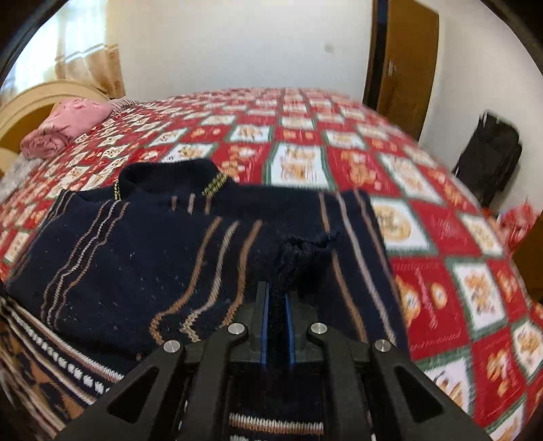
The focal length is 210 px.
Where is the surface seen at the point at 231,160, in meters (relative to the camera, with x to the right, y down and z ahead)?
(-0.067, -0.112, 0.305)

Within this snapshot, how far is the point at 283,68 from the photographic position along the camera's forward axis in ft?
5.098

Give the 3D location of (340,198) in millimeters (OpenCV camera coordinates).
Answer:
(65, -34, 199)

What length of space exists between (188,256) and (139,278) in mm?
45

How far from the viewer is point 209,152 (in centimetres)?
33.0

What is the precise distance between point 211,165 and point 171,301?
6.29 inches

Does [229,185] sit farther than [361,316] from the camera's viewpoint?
Yes

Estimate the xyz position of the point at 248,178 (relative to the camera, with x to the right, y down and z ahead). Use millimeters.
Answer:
(-34, -72, 267)

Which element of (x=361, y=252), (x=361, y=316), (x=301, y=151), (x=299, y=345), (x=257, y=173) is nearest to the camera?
(x=299, y=345)

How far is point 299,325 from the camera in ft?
0.258

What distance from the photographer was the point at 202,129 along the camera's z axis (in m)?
0.421

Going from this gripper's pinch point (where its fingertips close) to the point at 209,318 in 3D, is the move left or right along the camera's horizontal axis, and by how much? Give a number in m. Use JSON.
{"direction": "left", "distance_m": 0.041}

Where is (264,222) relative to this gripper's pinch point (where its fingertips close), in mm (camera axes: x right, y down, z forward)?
(-10, -45, 45)

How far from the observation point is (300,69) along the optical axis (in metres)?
1.566

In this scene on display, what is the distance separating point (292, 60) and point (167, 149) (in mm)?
1925

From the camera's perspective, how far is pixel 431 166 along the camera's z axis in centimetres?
33.6

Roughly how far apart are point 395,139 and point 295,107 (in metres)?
0.322

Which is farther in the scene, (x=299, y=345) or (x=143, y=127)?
(x=143, y=127)

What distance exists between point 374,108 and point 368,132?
1.970m

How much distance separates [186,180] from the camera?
0.214 metres

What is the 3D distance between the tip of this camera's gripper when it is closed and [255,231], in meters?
0.050

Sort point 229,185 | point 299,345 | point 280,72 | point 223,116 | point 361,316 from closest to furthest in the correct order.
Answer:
1. point 299,345
2. point 361,316
3. point 229,185
4. point 223,116
5. point 280,72

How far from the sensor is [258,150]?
33.0cm

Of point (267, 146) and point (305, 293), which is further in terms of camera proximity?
point (267, 146)

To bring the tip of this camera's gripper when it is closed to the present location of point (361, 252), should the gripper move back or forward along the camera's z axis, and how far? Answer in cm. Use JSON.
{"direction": "forward", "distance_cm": 2.4}

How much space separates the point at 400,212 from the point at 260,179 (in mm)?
183

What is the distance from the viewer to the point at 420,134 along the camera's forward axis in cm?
189.1
